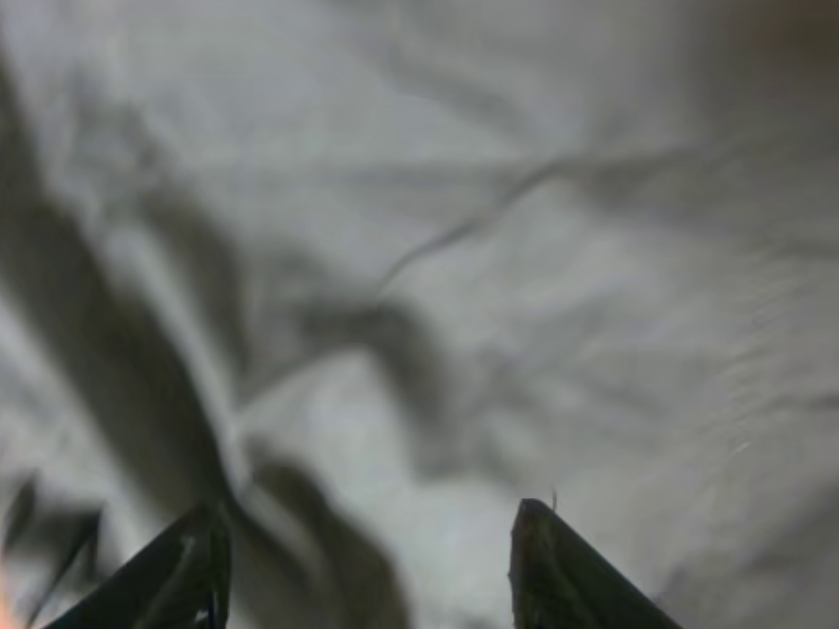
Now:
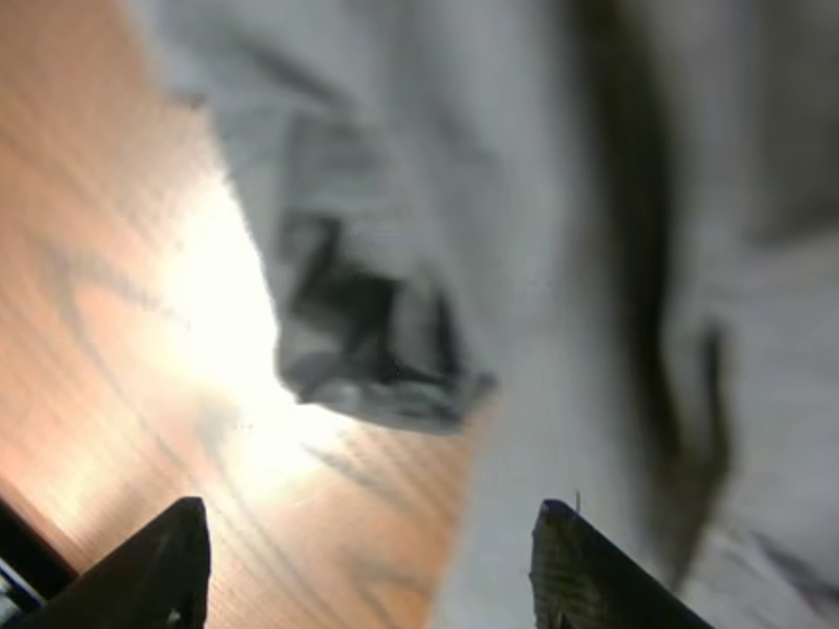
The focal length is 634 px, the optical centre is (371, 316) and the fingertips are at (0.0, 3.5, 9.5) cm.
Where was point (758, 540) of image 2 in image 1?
[456, 616]
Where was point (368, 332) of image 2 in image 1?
[77, 554]
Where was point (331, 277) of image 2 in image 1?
[36, 519]
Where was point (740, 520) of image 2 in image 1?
[433, 604]
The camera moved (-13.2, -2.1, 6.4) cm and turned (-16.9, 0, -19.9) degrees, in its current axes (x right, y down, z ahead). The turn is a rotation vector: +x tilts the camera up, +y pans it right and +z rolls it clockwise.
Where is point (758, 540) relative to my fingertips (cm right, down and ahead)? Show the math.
Same point in image 1: (456, 616)
Lens distortion: small
With the camera's turn undone = (456, 616) rotated by (16.9, 0, 19.9) degrees = (381, 423)
Parallax in x = 381 - 758 = -377 px
Pixels from centre = 381 - 371 = 10 px
Depth = (focal length * move right - pixels from centre * move ahead) / parallax = (634 * (-13.2) - 10 * 6.4) / (-377) = (-8368.8 - 64) / (-377) = -8432.8 / (-377) = 22.4 cm
Right of the camera ≈ 13.8 cm
Down from the camera ≈ 8.0 cm
Offset = (right, down, depth) - fingertips = (13.8, 8.0, 22.4) - (0.0, 3.5, 9.5) = (13.8, 4.5, 12.9) cm
If I closed now, would that point be between the fingertips? no
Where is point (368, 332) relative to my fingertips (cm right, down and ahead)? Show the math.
Same point in image 1: (77, 554)
Lens distortion: small
With the camera's turn undone = (77, 554) rotated by (16.9, 0, 19.9) degrees = (59, 253)
Parallax in x = 59 - 368 = -309 px
Pixels from centre = 59 - 371 = -312 px
Depth = (focal length * move right - pixels from centre * move ahead) / parallax = (634 * (-13.2) - (-312) * 6.4) / (-309) = (-8368.8 - (-1996.8)) / (-309) = -6372 / (-309) = 20.6 cm
Right of the camera = (x - centre x) * depth / focal length = (368 - 371) * 20.6 / 634 = -0.1 cm
Down from the camera = (y - centre y) * depth / focal length = (332 - 316) * 20.6 / 634 = 0.5 cm
Offset = (right, down, depth) - fingertips = (-0.1, 0.5, 20.6) - (0.0, 3.5, 9.5) = (-0.1, -3.0, 11.1) cm
If I closed now, would that point be between the fingertips? no
